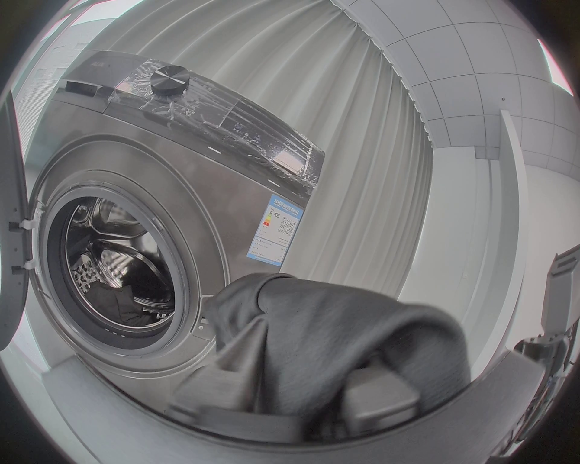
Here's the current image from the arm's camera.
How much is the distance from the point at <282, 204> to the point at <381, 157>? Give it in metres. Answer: Somewhere around 1.172 metres.
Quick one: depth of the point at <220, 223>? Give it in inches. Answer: Maybe 8.6 inches.
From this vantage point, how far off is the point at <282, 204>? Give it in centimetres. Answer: The depth is 25.6 centimetres.
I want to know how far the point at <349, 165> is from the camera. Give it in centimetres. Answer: It's 87.8 centimetres away.
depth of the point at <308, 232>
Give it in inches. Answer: About 34.4 inches.
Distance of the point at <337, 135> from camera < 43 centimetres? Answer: Nope
